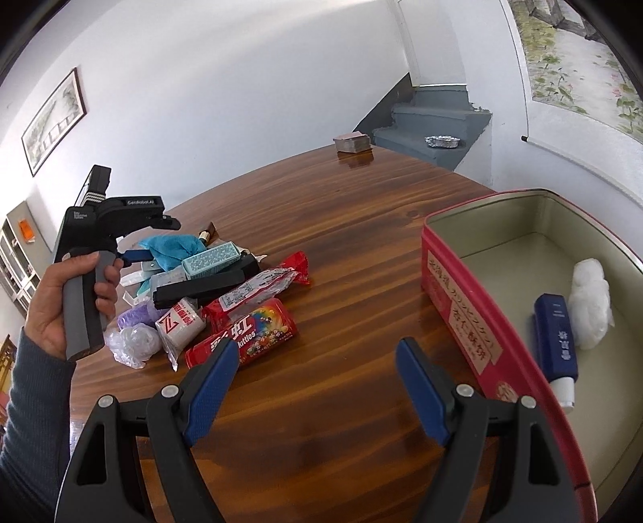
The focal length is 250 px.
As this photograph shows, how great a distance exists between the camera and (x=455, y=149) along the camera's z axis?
3.426 ft

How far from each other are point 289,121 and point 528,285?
1908 mm

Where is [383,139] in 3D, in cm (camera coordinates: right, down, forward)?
(50.8, -101.9, 162.1)

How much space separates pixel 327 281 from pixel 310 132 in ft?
6.01

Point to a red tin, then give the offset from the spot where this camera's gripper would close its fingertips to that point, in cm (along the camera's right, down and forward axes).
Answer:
(462, 290), offset (8.4, -2.8, -0.3)

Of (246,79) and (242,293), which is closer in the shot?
(242,293)

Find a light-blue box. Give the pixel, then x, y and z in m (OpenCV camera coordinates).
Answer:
(213, 258), at (-0.118, -0.019, 0.266)

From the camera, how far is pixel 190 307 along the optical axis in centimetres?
21.2

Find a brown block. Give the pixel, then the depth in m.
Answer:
(352,143), 0.588 m

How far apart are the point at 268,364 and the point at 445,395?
0.14 m

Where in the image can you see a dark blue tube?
(557, 338)

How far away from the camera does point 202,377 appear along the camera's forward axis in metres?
0.08

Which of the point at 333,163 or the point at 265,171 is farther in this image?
the point at 265,171

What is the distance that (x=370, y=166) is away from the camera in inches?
19.02

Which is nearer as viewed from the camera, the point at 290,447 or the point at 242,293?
the point at 290,447

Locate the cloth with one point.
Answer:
(169,246)

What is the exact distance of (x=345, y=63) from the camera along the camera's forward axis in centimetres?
137.7

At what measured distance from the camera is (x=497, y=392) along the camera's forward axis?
0.324 ft

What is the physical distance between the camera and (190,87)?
1261mm

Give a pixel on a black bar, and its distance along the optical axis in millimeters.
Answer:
(205, 288), 231 millimeters

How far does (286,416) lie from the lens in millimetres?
146

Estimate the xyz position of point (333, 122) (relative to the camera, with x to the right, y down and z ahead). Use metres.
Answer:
(0.131, -1.197, 1.674)

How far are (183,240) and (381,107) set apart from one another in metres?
2.02
